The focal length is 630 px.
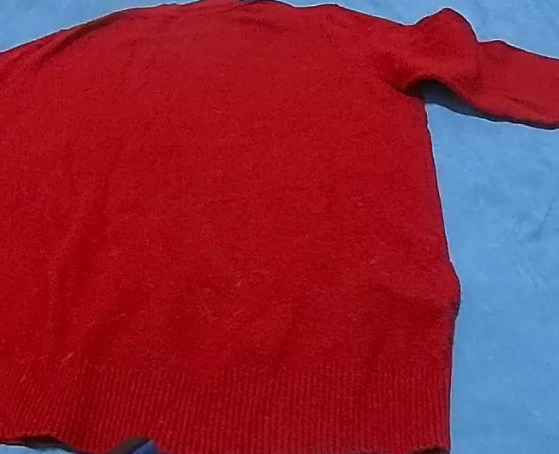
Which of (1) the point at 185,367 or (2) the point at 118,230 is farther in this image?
(2) the point at 118,230

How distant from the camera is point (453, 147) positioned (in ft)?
1.544

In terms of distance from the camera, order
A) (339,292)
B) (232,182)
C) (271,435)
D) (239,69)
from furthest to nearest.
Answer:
(239,69)
(232,182)
(339,292)
(271,435)

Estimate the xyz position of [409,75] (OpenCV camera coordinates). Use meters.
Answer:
(0.111, -0.135, 0.536)

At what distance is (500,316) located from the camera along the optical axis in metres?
0.346

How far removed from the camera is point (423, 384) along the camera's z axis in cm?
31.1

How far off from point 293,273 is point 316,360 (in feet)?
0.212

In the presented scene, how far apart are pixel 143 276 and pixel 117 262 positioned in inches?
0.94

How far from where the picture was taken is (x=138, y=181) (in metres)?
0.456

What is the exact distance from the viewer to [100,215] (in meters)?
0.431

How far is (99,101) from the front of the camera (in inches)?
21.62

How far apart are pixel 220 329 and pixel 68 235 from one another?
5.56 inches

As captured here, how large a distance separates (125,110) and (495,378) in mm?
380

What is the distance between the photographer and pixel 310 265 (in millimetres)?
380

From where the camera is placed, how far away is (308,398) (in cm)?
31.2

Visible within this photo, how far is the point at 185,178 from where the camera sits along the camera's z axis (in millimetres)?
453

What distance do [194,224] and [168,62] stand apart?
245mm

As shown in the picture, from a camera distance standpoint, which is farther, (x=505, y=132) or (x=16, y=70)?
(x=16, y=70)

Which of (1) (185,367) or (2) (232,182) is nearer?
(1) (185,367)

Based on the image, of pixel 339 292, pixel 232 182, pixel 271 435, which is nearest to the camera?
pixel 271 435

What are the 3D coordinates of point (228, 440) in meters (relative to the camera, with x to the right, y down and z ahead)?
(-0.027, 0.104, 0.297)

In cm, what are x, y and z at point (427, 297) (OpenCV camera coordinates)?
(8.5, 4.0, 35.6)

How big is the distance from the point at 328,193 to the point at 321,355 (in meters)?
0.137
